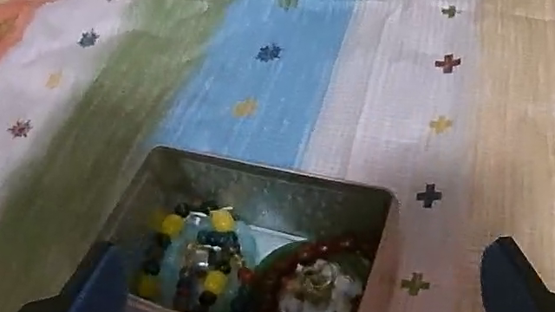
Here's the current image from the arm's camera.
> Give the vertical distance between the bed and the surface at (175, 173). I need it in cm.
3.9
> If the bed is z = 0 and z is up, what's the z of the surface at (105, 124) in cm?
0.0
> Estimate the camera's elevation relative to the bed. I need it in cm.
28.3
